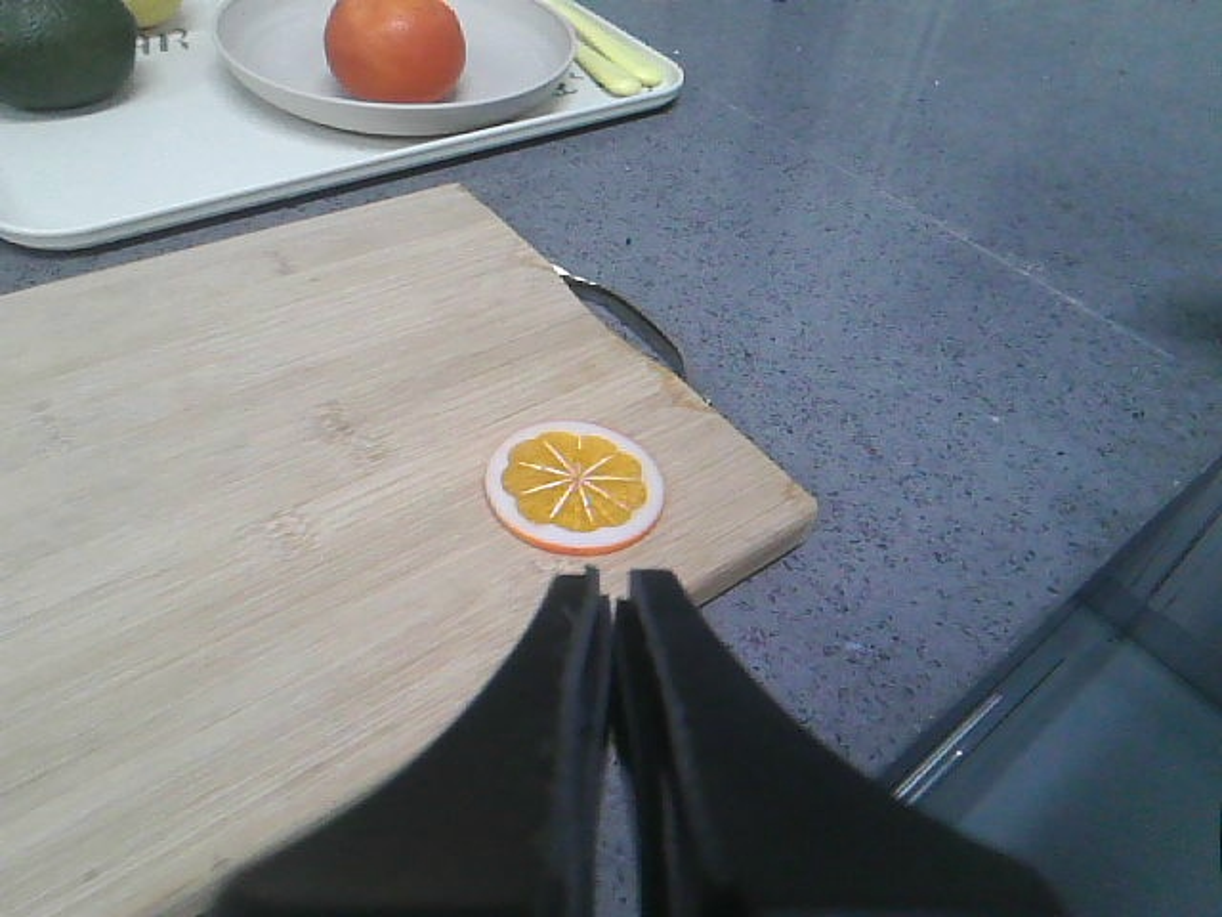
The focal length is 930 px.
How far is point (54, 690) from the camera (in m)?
0.240
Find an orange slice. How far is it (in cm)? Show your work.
Position in the image: (575, 488)
Edge pixels: (485, 488), (663, 488)
Size in pixels = 663 - 485 = 178 px
Real size ≈ 5.7 cm
Depth = focal length × real size / size in pixels = 930 × 5.7 / 178 = 29.8 cm
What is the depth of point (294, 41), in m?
0.568
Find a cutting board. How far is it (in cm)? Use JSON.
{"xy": [251, 514], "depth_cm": 28.7}
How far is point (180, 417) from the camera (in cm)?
31.4
